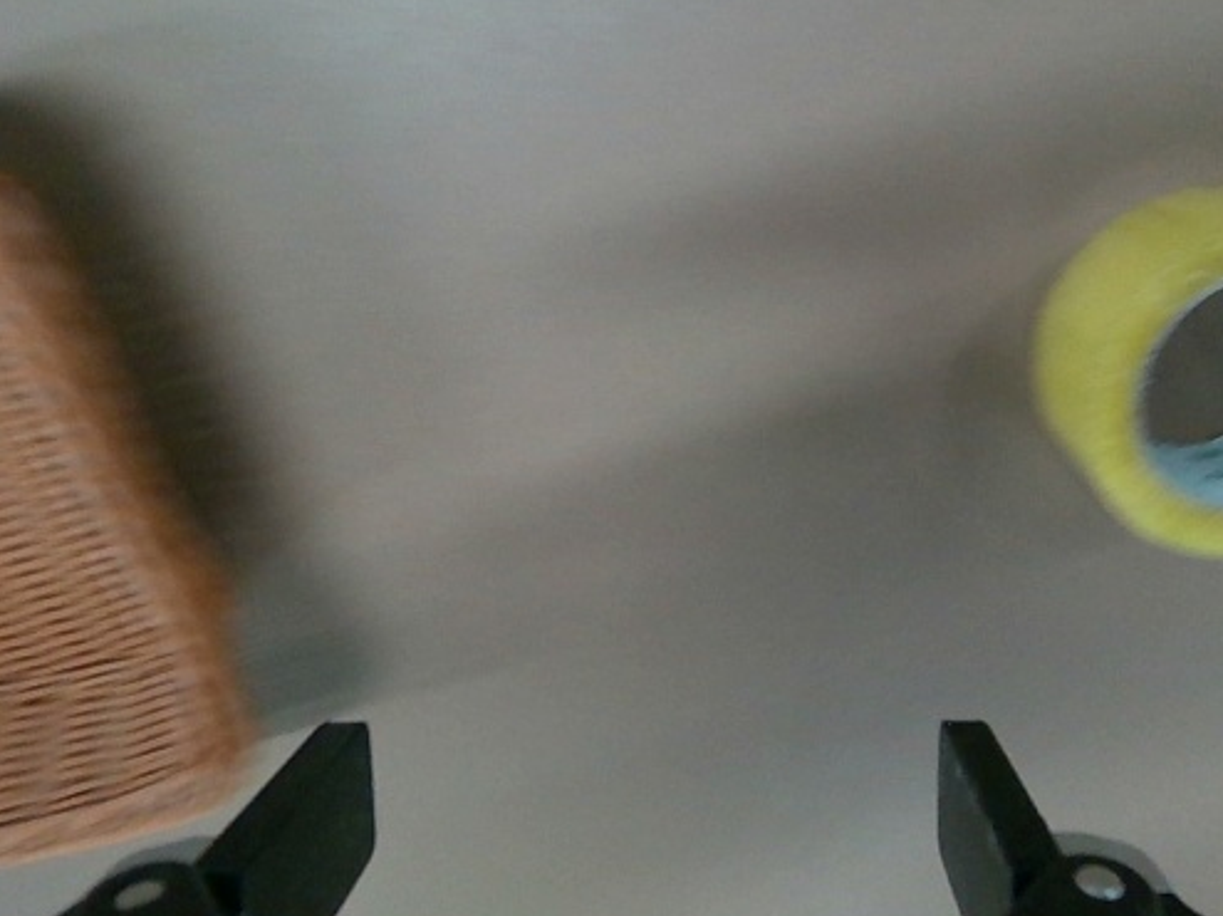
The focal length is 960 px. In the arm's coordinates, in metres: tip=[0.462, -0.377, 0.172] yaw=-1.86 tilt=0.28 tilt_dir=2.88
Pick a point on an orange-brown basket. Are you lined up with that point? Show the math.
Orange-brown basket: at (43, 590)
Where the gripper would land: (681, 383)
Gap right in the picture ≈ -0.231 m
Gap up in the picture ≈ -0.072 m
Picture right, in the arm's axes = (cos(yaw), sin(yaw)) = (cos(-1.86), sin(-1.86)) = (-0.285, -0.958)
Picture up, in the arm's axes = (-sin(yaw), cos(yaw)) = (0.958, -0.285)
Move = gap right × picture right + gap up × picture up = -0.231 × (-0.285, -0.958) + (-0.072) × (0.958, -0.285) = (-0.003, 0.242) m
Target = tip + move = (0.462, -0.377) + (-0.003, 0.242) = (0.459, -0.135) m
Distance to move = √((-0.003)² + 0.242²) = 0.242 m
Lined up (within 0.02 m)? 0.242 ≥ 0.02, so no
